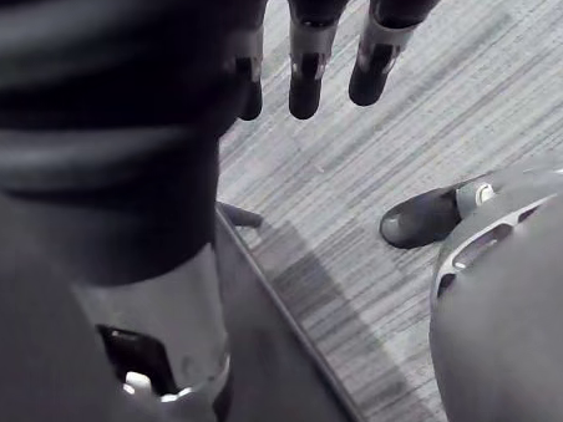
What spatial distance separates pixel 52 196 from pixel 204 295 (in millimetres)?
35

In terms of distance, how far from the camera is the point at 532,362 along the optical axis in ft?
0.390

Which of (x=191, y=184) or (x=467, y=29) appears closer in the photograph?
(x=191, y=184)

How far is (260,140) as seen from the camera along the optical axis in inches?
26.13

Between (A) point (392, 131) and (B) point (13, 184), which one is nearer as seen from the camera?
(B) point (13, 184)

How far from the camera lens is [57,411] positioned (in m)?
0.127

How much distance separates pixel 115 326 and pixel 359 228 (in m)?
0.558

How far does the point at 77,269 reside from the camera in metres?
0.059

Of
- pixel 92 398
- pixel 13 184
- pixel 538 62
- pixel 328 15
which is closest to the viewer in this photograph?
pixel 13 184

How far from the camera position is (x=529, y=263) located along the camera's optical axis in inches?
5.96

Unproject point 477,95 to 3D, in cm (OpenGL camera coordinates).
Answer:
(27.5, 16.4, -55.8)

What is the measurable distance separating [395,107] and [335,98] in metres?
0.094

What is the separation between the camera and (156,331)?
6.9cm

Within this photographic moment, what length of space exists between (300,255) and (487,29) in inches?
16.76

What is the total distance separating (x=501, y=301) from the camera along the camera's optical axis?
14.6 centimetres

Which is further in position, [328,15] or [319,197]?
[319,197]

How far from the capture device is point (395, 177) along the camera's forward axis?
58.9 cm

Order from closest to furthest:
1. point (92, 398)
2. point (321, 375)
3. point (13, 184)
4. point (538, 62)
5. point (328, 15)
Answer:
point (13, 184)
point (328, 15)
point (92, 398)
point (321, 375)
point (538, 62)

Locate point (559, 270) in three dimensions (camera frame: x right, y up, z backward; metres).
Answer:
(0.093, -0.020, -0.137)

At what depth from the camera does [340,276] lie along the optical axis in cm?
60.9

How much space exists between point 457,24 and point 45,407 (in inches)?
25.75

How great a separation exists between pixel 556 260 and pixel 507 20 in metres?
0.542

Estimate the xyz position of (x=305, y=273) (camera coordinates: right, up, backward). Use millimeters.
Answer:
(39, -102, -627)
